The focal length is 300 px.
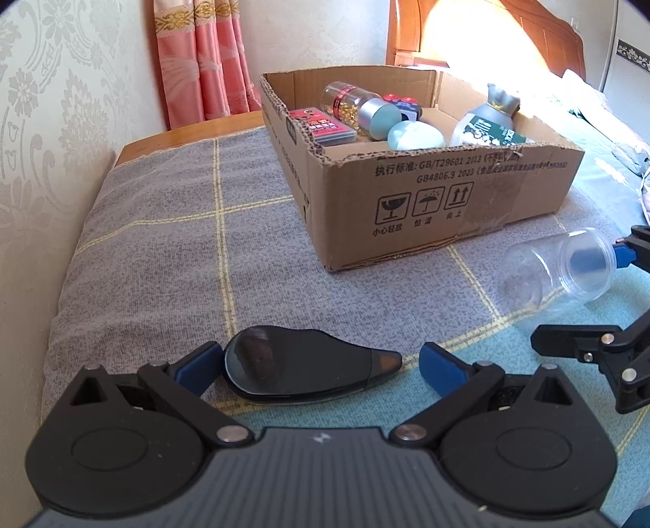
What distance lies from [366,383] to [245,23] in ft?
4.569

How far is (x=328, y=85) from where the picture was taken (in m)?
0.295

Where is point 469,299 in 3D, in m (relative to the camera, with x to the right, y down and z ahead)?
(0.094, 0.017, 0.177)

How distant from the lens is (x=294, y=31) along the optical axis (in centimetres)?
101.8

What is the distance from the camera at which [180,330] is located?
0.160 metres

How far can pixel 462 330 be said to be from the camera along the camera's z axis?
0.163 m

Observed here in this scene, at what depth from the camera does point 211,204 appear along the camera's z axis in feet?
0.785

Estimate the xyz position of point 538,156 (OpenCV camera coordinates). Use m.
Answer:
(0.155, -0.084, 0.164)

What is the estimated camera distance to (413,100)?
0.302 m

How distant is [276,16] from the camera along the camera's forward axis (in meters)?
0.937

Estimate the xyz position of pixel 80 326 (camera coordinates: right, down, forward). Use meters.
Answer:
(-0.157, 0.035, 0.149)

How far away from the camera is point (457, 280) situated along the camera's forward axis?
7.36 inches

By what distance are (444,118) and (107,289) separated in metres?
0.421

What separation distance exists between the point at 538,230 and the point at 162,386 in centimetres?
29.4

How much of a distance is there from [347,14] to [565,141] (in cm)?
134.5

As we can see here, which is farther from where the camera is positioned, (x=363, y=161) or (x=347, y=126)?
(x=347, y=126)

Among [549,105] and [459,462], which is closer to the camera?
[459,462]

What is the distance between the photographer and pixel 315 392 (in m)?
0.127

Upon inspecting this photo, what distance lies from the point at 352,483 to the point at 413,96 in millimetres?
442

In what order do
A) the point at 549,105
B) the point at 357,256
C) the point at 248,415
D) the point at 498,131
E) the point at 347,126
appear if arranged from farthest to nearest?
the point at 549,105, the point at 347,126, the point at 498,131, the point at 357,256, the point at 248,415

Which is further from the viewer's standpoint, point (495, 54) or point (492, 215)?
point (495, 54)

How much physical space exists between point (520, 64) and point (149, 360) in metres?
1.867

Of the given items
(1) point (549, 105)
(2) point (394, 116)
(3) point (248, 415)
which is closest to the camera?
(3) point (248, 415)
